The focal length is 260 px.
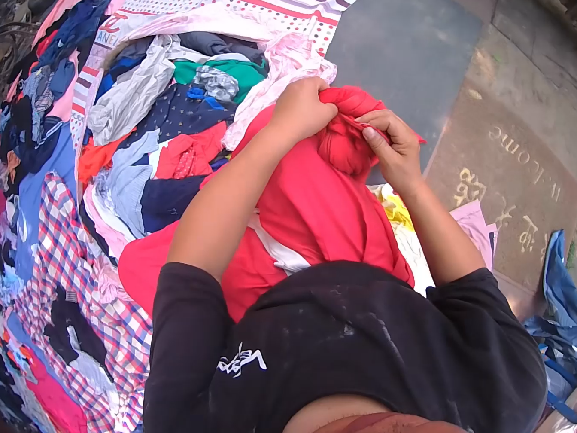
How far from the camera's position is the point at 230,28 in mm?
754

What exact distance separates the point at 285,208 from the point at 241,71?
1.705ft

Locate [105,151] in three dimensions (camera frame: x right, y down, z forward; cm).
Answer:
(-64.5, -20.8, 73.9)

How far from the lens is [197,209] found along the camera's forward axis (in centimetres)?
32.8

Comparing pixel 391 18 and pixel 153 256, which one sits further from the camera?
pixel 391 18

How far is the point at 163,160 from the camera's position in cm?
66.9

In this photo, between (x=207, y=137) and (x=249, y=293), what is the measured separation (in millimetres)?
426

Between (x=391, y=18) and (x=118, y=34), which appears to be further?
(x=118, y=34)

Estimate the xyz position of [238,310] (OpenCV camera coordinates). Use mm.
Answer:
(-99, 183, 487)

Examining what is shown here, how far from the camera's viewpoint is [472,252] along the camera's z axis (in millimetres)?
351

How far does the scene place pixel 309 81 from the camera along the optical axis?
35.5 cm

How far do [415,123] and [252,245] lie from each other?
732 mm

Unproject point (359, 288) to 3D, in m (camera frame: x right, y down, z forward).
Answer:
(0.090, 0.094, 0.323)

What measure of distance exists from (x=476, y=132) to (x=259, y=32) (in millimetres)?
936

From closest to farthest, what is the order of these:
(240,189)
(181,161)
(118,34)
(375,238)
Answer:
(240,189) → (375,238) → (181,161) → (118,34)

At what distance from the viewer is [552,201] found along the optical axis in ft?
2.519

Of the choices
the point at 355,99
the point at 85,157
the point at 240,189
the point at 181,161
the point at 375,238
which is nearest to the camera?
the point at 240,189

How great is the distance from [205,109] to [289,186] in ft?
1.354

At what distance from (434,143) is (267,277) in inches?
31.55

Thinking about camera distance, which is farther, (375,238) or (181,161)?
(181,161)

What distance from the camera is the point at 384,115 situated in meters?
0.337

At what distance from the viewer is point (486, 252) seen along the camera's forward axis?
81.4 centimetres

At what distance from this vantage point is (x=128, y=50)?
717 mm
